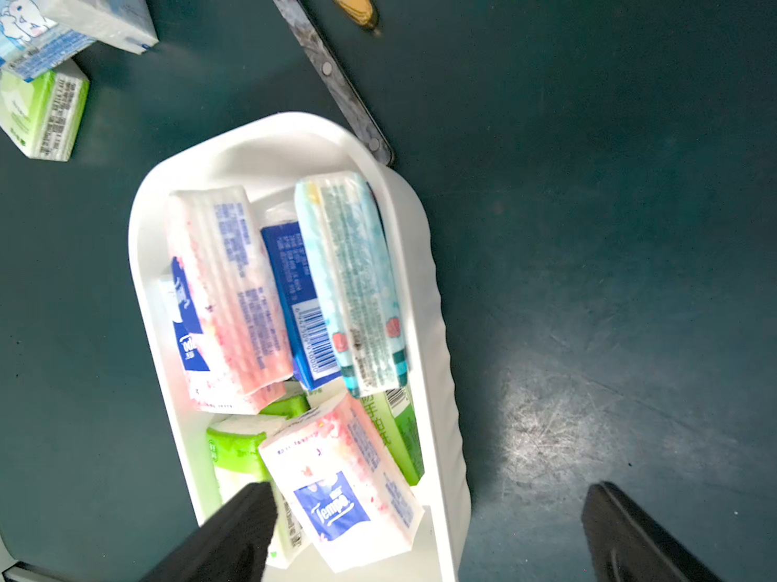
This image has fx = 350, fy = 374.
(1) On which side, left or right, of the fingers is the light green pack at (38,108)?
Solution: left
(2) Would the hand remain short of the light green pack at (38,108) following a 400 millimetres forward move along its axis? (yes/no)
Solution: No
